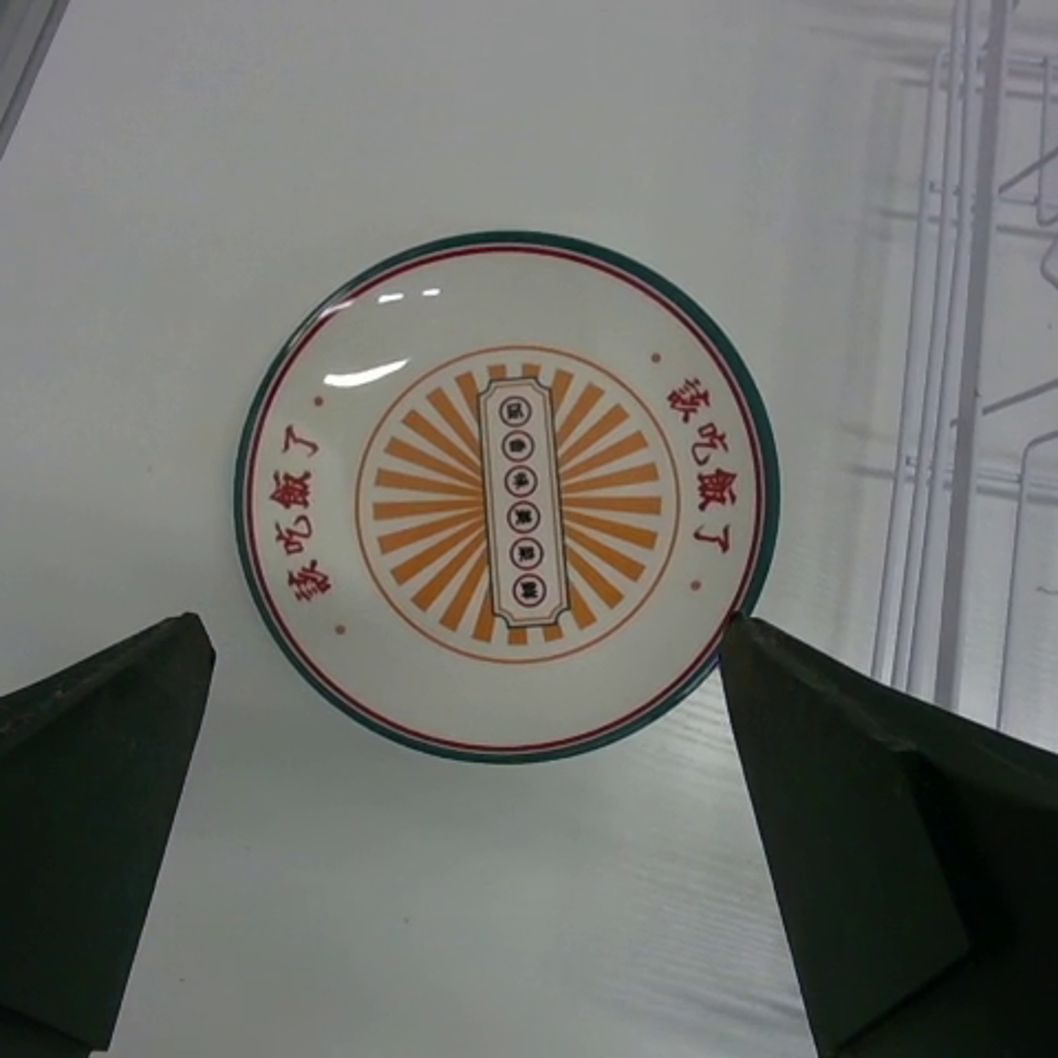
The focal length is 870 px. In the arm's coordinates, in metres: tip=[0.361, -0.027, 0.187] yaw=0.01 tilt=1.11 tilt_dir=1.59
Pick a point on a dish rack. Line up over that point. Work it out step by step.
Dish rack: at (1037, 594)
Going straight down, the gripper lands at: (493, 692)
Offset right in the picture ≈ 0.204 m
Offset up in the picture ≈ 0.033 m
Picture right, in the arm's axes = (cos(yaw), sin(yaw)) = (cos(0.01), sin(0.01)) = (1.000, 0.010)
Picture up, in the arm's axes = (-sin(yaw), cos(yaw)) = (-0.010, 1.000)
Move = offset right * picture right + offset up * picture up = 0.204 * (1.000, 0.010) + 0.033 * (-0.010, 1.000) = (0.204, 0.035) m
Target = tip + move = (0.361, -0.027) + (0.204, 0.035) = (0.565, 0.008) m
Length of the move = sqrt(0.204^2 + 0.035^2) = 0.207 m
Already lined up (within 0.02 m)? 0.207 >= 0.02, so no
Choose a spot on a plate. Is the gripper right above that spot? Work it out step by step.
Plate: at (508, 483)
Going straight down, the gripper lands at: (493, 692)
Offset right in the picture ≈ 0.007 m
Offset up in the picture ≈ 0.079 m
Picture right, in the arm's axes = (cos(yaw), sin(yaw)) = (cos(0.01), sin(0.01)) = (1.000, 0.010)
Picture up, in the arm's axes = (-sin(yaw), cos(yaw)) = (-0.010, 1.000)
Move = offset right * picture right + offset up * picture up = 0.007 * (1.000, 0.010) + 0.079 * (-0.010, 1.000) = (0.006, 0.079) m
Target = tip + move = (0.361, -0.027) + (0.006, 0.079) = (0.367, 0.052) m
Length of the move = sqrt(0.006^2 + 0.079^2) = 0.079 m
Lined up (within 0.02 m)? 0.079 >= 0.02, so no
